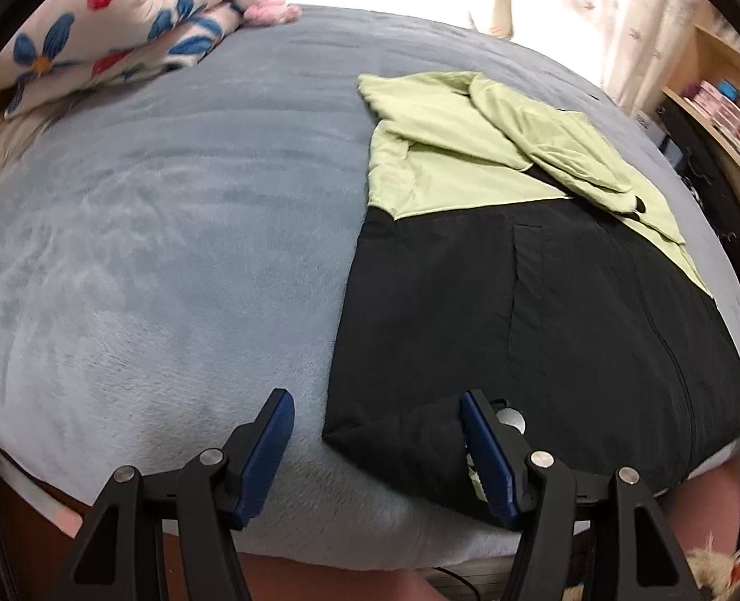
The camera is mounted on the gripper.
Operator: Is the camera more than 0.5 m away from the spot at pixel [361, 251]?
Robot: nope
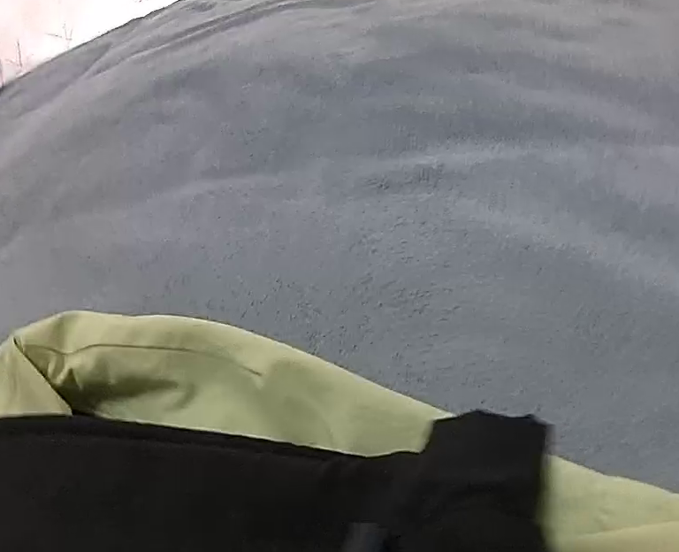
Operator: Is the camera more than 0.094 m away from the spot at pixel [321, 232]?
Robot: yep
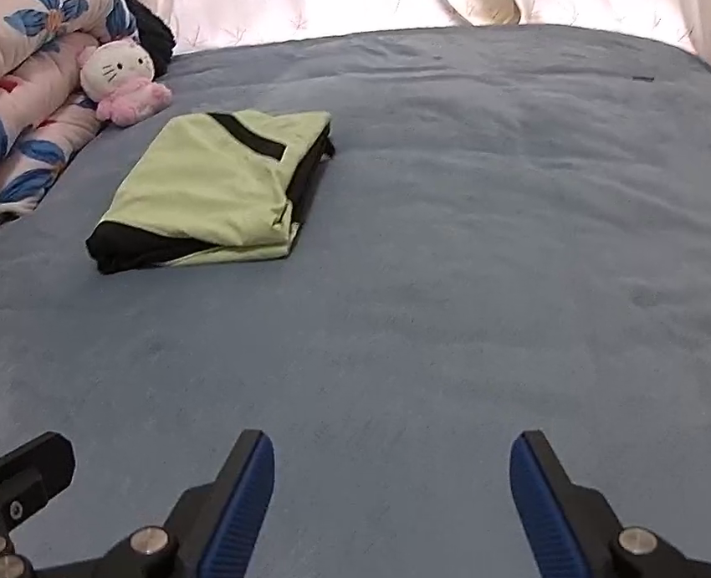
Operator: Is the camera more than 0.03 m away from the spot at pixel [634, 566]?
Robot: yep
